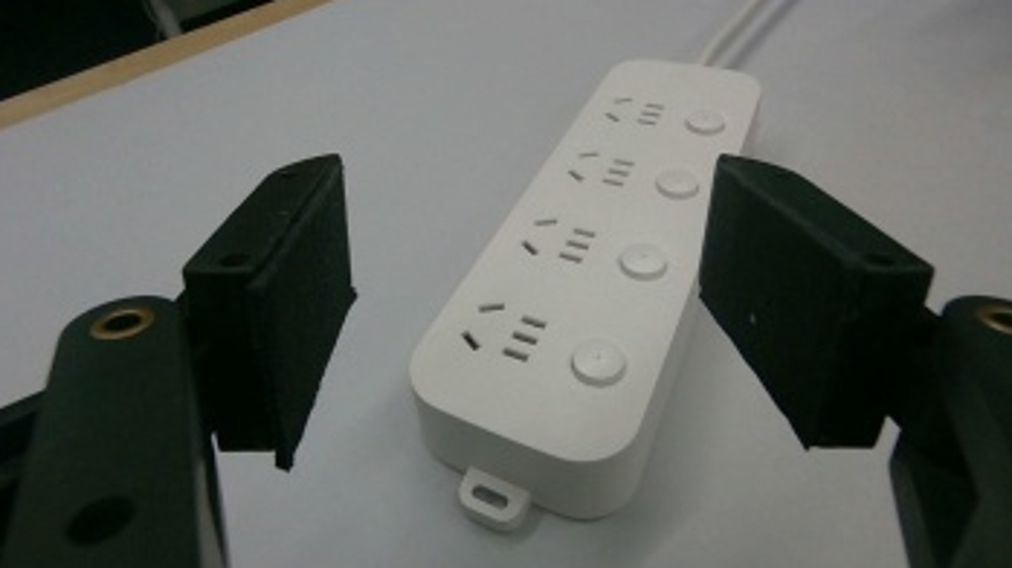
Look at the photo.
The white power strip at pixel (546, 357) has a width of 3 inches.
